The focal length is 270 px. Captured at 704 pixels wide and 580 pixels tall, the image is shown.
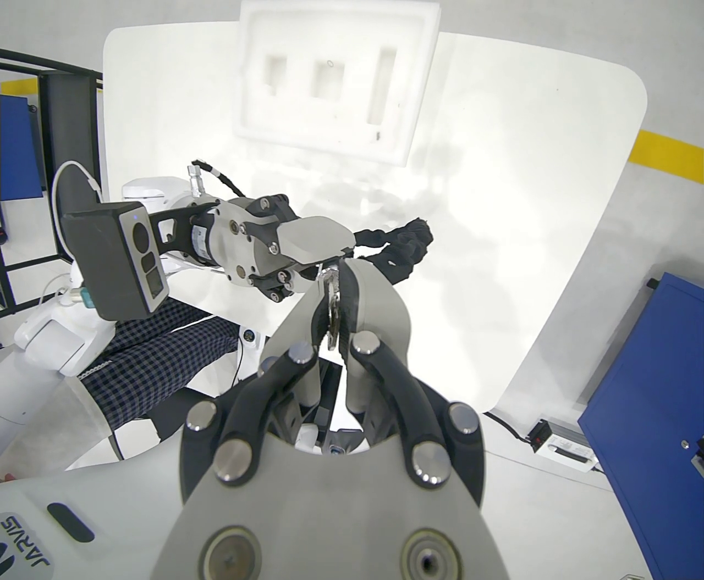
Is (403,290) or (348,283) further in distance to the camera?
(403,290)

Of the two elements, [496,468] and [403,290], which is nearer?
[403,290]

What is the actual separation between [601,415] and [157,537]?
1274 mm

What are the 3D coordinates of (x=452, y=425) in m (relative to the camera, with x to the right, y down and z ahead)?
(0.029, 0.038, 0.066)

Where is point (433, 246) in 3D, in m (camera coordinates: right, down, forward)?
(0.156, -0.056, 0.443)

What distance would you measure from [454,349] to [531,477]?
1.312 metres

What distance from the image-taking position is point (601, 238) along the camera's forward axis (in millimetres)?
880

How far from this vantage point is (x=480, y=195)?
397 millimetres

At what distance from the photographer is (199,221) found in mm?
232

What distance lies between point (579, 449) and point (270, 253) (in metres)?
1.444

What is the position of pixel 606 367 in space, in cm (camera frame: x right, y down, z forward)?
(107.5, 35.7, 96.8)

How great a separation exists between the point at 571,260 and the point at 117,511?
0.703m

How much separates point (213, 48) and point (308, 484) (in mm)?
648

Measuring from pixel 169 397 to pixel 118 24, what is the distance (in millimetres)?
1708

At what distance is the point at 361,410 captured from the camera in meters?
0.091

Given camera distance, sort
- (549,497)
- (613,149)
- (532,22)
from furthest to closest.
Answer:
(549,497), (532,22), (613,149)

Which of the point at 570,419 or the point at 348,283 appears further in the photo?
the point at 570,419

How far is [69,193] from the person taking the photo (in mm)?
905

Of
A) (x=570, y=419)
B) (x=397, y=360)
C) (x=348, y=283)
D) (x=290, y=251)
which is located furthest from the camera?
(x=570, y=419)

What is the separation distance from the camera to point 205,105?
19.25 inches

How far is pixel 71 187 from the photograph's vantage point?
893 millimetres

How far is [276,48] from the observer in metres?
0.398

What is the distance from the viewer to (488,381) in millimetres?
478
